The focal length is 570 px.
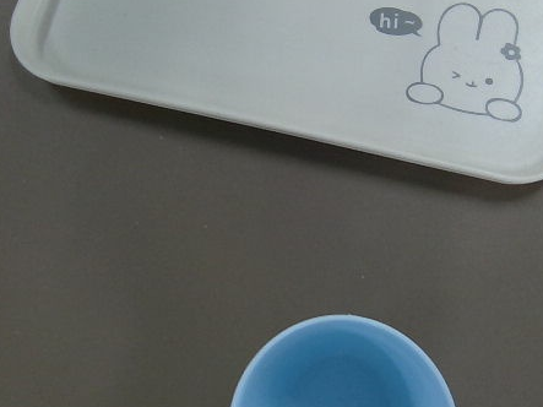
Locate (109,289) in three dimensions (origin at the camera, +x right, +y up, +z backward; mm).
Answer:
(-82, -44, -291)

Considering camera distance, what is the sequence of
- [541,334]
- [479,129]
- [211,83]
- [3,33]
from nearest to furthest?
[541,334], [479,129], [211,83], [3,33]

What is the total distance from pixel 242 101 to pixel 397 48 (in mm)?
88

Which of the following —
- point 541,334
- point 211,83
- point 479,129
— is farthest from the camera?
point 211,83

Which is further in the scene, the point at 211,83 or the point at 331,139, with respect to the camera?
the point at 211,83

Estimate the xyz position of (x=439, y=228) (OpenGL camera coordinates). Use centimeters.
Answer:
(8.4, -1.3, -27.9)

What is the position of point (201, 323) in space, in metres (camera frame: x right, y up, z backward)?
(-0.034, -0.059, -0.282)

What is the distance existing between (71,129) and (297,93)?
0.123 meters

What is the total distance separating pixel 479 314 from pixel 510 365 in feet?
0.089

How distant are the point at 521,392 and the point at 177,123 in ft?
0.719

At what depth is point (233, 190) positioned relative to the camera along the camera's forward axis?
29.6 centimetres

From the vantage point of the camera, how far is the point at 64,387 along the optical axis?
0.282 meters

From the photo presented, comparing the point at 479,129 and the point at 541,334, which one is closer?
the point at 541,334

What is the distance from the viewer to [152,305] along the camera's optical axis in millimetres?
287

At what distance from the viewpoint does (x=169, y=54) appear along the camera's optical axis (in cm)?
31.8

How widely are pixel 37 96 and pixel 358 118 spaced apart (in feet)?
0.580

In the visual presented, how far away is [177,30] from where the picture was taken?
321 mm

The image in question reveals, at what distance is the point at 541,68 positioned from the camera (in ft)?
0.957

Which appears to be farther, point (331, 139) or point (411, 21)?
point (411, 21)

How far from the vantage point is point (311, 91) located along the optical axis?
0.994ft

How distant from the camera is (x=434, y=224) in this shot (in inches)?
11.02

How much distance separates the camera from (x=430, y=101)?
0.965 feet

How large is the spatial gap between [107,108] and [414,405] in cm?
21.8
